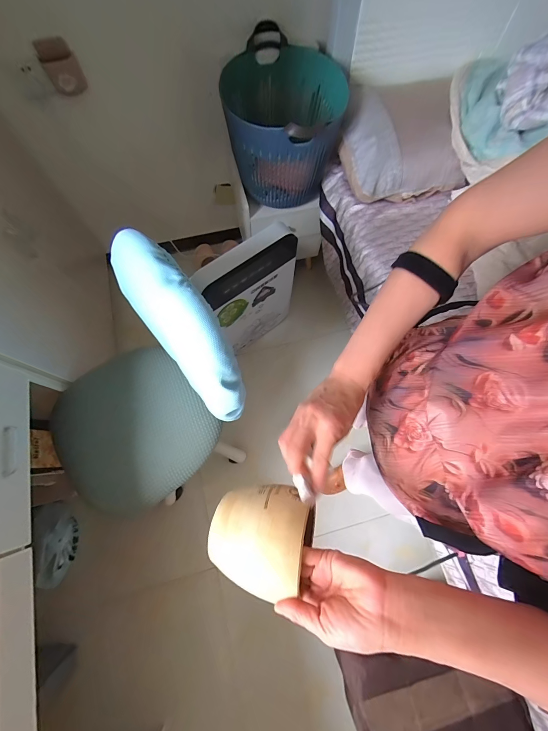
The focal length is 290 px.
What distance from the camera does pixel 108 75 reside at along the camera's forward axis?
0.911m

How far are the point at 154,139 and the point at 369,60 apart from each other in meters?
0.756

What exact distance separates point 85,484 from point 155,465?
0.176 m

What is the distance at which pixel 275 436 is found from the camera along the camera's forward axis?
1334mm

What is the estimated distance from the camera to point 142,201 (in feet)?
4.250

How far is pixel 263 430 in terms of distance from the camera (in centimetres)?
132.6

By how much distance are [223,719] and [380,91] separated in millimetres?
2202

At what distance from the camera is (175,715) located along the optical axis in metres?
1.033

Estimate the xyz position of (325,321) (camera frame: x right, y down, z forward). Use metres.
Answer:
(0.276, -0.237, 1.593)

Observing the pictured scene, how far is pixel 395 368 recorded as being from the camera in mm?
412

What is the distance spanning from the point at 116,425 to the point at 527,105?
1.299 m

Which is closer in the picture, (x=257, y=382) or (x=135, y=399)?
(x=135, y=399)

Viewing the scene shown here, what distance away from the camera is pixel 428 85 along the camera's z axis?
3.175ft

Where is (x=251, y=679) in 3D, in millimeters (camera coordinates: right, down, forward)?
(-87, 1235, 1160)

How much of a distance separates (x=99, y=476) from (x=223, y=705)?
1062 millimetres

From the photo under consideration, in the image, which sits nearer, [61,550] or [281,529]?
[281,529]

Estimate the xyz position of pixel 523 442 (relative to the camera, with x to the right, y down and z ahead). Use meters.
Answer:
(0.211, 0.065, 0.250)

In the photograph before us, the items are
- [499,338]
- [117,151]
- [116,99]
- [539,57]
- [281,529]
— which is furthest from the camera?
[117,151]

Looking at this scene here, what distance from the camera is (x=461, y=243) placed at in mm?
299

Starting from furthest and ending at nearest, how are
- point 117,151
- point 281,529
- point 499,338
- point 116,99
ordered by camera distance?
1. point 117,151
2. point 116,99
3. point 281,529
4. point 499,338

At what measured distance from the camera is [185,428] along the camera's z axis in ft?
2.670

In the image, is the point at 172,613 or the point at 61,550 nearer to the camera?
the point at 61,550

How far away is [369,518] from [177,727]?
975mm
